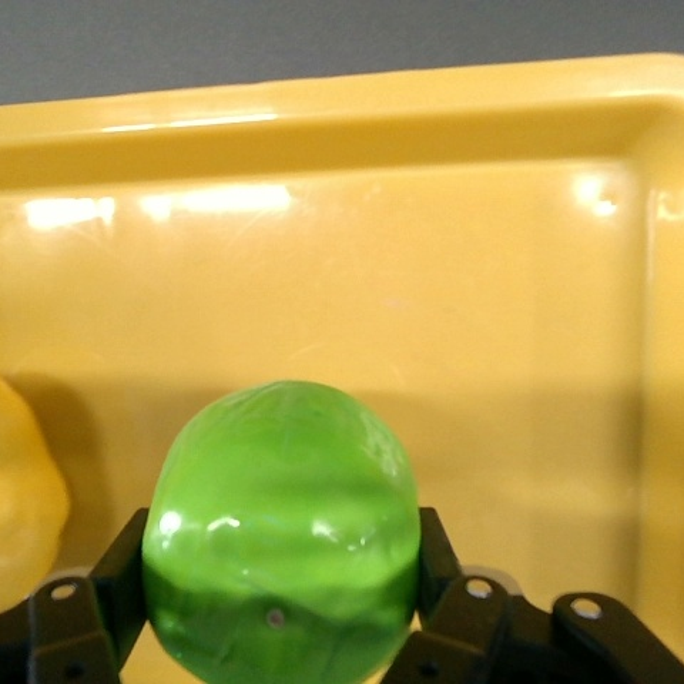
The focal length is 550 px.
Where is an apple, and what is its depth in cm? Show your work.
Pixel: (281, 520)
Opposite edges: (144, 532), (421, 532)
Size in pixels = 421 - 144 = 277 px
True size ≈ 6.6 cm
Distance from the camera = focal length · true size / size in pixels = 550 · 6.6 / 277 = 13.1 cm
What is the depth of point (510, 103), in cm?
17.0
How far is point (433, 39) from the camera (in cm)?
19.7
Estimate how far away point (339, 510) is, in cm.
13.1
